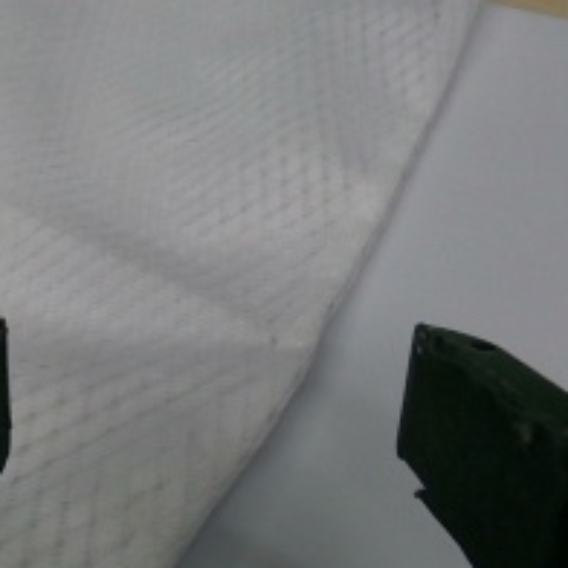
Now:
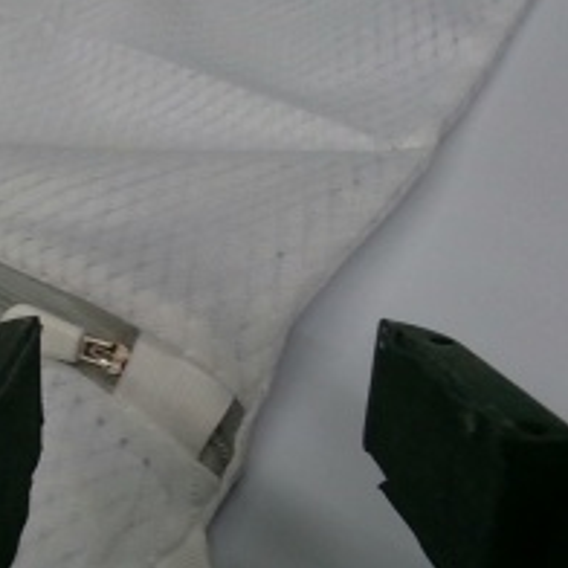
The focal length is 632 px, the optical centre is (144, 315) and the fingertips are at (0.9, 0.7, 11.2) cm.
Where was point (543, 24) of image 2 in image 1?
[440, 161]
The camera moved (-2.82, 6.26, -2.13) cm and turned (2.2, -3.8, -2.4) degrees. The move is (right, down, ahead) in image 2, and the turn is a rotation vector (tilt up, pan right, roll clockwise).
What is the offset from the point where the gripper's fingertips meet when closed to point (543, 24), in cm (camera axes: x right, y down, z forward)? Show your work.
Same point in image 1: (440, 161)
Lens distortion: small
Without the rotation = (440, 161) rotated by (-2.2, 3.8, 2.4) degrees = (496, 195)
Shift in y = 195 - 24 = 171 px
Pixels from centre = 195 - 315 = -120 px
Depth = (focal length * move down - pixels from centre * move ahead) / shift = (632 * 6.26 - (-120) * (-2.13)) / 171 = (3956.32 - 255.6) / 171 = 3700.72 / 171 = 21.6 cm
Right of the camera ≈ 13.8 cm
Down from the camera ≈ -10.1 cm
From the fingertips = (right, down, depth) - fingertips = (13.8, -10.1, 21.6) - (0.9, 0.7, 11.2) = (12.9, -10.8, 10.4) cm
Between the fingers? no
